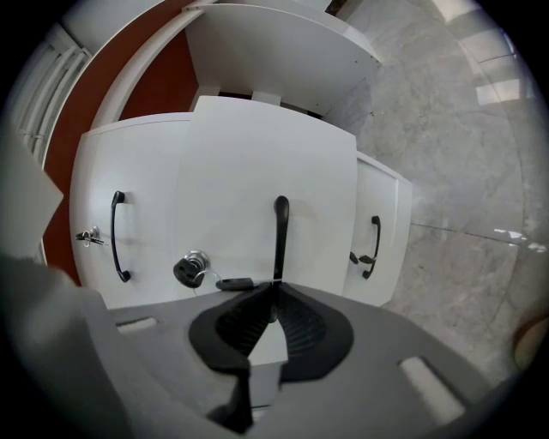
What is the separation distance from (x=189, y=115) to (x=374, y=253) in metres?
0.363

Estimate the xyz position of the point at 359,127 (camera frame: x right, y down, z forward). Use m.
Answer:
(0.346, -0.377, 0.410)

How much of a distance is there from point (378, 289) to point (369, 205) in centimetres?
20.5

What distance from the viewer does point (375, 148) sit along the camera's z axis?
354 millimetres

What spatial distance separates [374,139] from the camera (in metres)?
0.353

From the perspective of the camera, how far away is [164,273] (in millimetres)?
122

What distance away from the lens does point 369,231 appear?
7.92 inches

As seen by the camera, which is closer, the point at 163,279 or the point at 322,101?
the point at 163,279

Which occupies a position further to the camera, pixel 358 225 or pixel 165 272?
pixel 358 225

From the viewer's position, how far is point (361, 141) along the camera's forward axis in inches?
16.20

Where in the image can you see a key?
(190,267)

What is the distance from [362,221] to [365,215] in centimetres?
1.4

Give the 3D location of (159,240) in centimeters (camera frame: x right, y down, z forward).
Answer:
(-13.3, 2.4, 11.8)

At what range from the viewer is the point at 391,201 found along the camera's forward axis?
21.9 cm

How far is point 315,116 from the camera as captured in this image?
0.700 meters

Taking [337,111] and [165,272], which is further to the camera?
[337,111]

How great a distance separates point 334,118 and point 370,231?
27.09 inches

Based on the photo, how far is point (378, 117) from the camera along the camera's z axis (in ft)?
1.046
